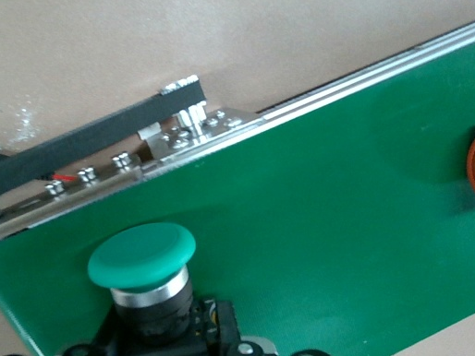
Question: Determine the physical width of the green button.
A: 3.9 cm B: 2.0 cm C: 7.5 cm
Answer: A

